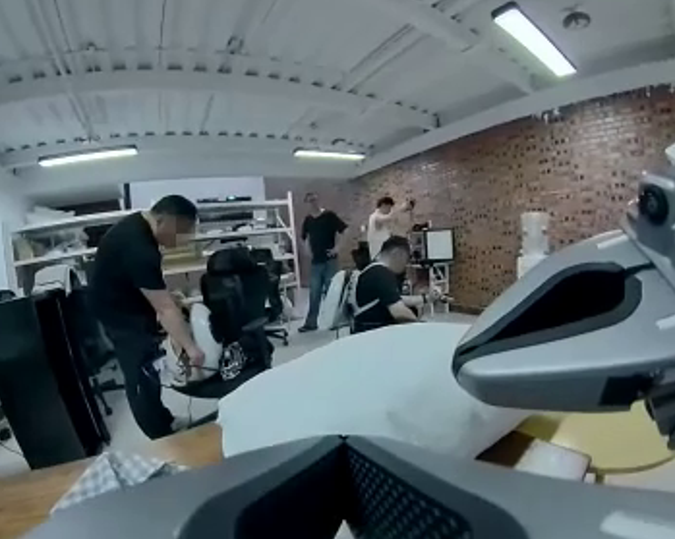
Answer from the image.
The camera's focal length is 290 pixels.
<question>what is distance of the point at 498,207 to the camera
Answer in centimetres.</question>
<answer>332.0 centimetres</answer>
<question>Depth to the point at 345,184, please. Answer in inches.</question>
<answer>227.3 inches</answer>
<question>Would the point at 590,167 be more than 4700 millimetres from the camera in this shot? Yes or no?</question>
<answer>No</answer>
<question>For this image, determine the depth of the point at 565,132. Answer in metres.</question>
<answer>2.575 metres</answer>
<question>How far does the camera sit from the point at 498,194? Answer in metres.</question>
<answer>3.318 metres</answer>
